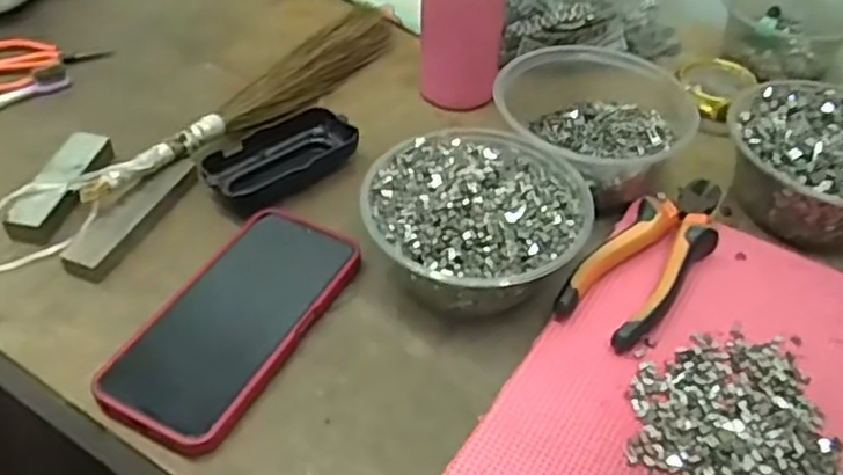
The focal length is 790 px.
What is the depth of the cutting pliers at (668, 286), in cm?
48.7
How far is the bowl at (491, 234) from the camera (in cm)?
48.6
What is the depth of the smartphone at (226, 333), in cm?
46.1
